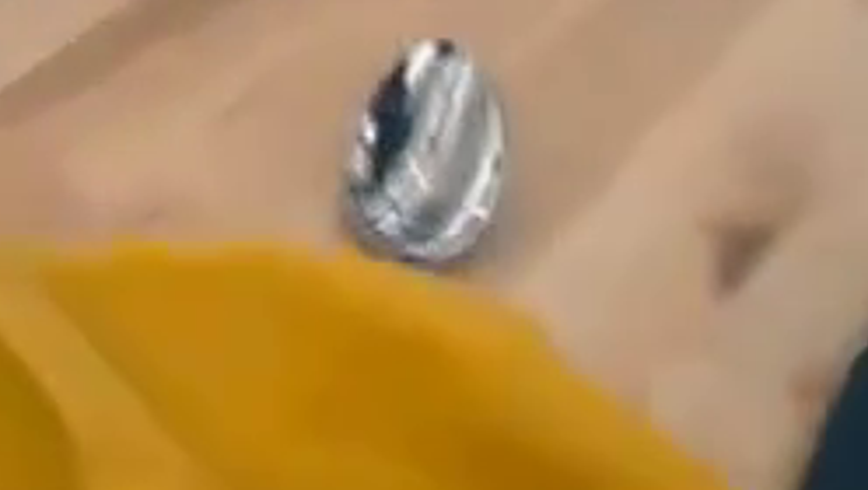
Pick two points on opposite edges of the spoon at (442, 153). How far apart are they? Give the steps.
Real size ≈ 3.7 cm
Edge pixels: (357, 135), (501, 167)
Size in the image = √((501 − 357)² + (167 − 135)²) = 148 px
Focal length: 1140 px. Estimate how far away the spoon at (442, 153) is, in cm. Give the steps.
Distance = focal length × real size ÷ size in the image = 1140 × 3.7 ÷ 148 = 28.5 cm
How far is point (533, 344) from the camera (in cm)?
25.5
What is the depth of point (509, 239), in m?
0.294
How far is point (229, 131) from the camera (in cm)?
29.6
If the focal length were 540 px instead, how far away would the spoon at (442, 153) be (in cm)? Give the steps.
Distance = focal length × real size ÷ size in the image = 540 × 3.7 ÷ 148 = 13.5 cm
